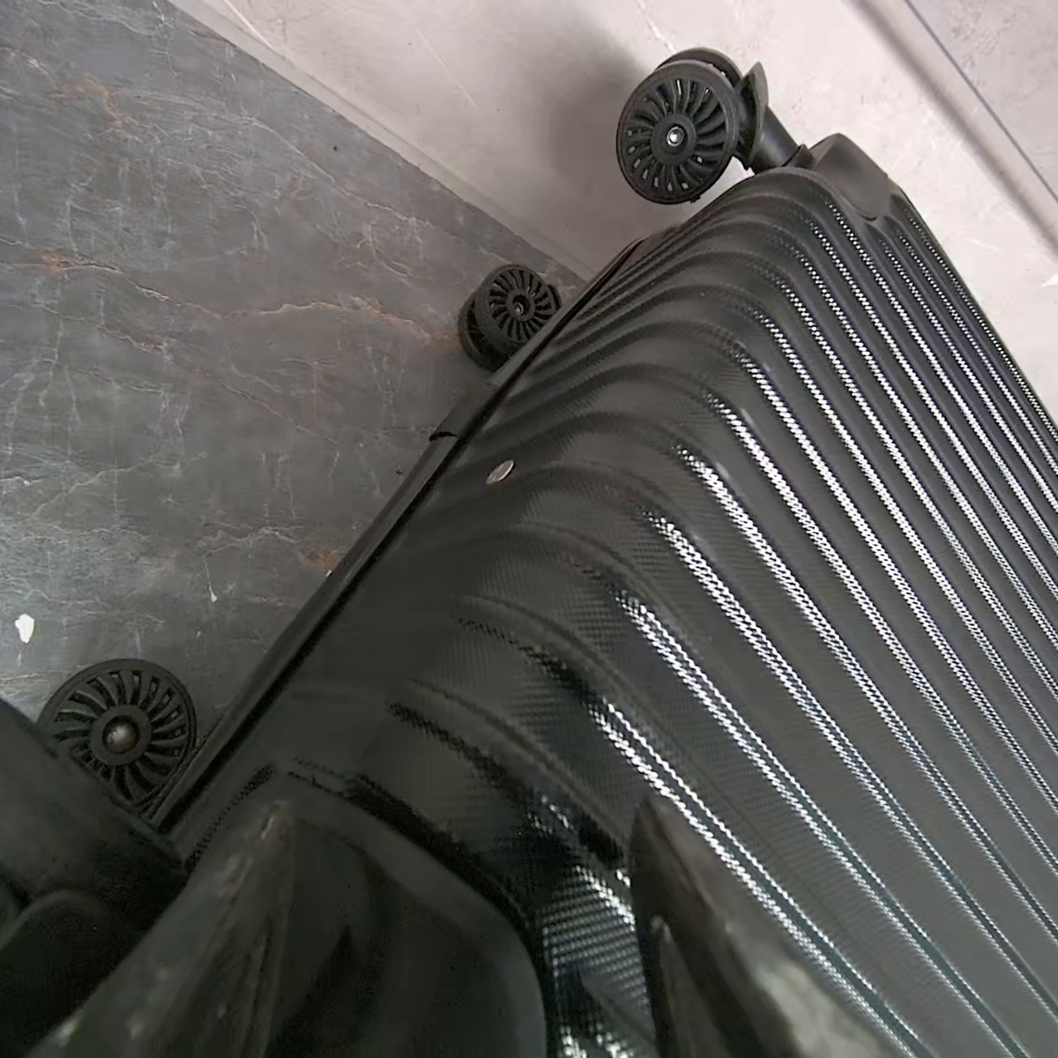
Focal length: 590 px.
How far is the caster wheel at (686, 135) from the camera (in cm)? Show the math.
Physical size ≈ 5.4 cm
Endpoints: (626, 104), (730, 158)
Apparent size = √((730 − 626)² + (158 − 104)²) = 117 px
Distance = focal length × physical size / apparent size = 590 × 5.4 / 117 = 27.2 cm
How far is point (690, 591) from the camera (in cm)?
12.5
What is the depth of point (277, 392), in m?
0.317
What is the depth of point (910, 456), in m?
0.198
